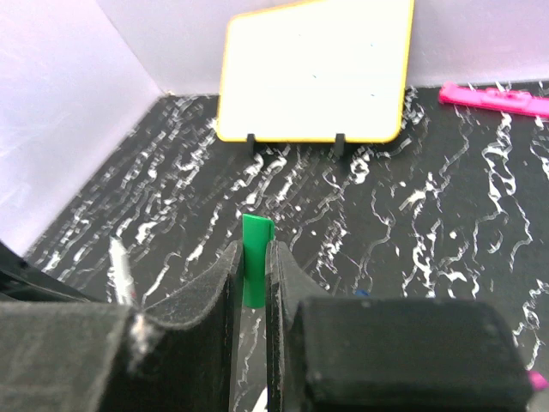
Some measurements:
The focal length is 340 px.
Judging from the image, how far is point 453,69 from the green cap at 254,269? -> ~49 centimeters
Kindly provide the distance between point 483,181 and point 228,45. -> ~44 centimeters
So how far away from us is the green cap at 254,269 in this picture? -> ~15 centimeters
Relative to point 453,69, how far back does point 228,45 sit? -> ~8 centimeters
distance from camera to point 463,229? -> ~35 centimeters
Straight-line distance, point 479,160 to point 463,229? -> ~10 centimeters
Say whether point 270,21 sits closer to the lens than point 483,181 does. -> No
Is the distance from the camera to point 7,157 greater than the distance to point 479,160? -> Yes
